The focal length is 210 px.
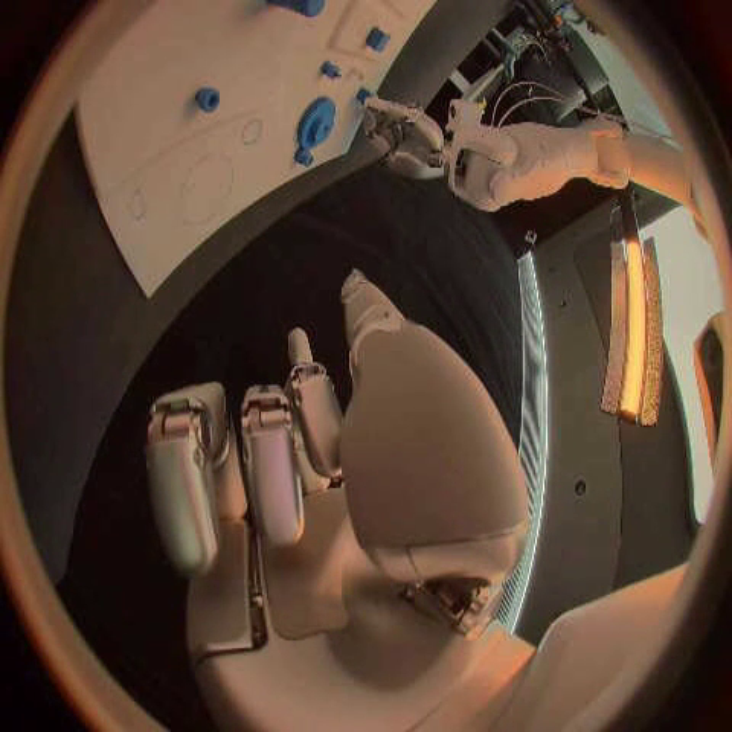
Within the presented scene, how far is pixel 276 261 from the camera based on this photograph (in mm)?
327

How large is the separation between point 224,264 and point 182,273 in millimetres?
87

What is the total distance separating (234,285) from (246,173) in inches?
5.72

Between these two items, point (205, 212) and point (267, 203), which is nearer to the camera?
point (205, 212)

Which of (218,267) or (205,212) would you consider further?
(218,267)

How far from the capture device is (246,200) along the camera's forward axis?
0.199m

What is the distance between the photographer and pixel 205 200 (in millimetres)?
140

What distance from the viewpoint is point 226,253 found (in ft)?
0.808

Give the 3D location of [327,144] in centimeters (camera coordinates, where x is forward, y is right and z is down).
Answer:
(25.3, -5.4, -28.4)

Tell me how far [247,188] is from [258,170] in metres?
0.021

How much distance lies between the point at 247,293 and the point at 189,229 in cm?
14.7

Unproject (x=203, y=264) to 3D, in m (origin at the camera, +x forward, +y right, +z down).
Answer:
(0.210, -0.207, -0.106)

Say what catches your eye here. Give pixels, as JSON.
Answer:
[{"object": "palm", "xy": [412, 456]}]

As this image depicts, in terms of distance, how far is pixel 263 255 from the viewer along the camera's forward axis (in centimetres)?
30.6

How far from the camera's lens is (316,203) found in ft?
1.274

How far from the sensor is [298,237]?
1.177 feet

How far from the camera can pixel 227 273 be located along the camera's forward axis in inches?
10.32
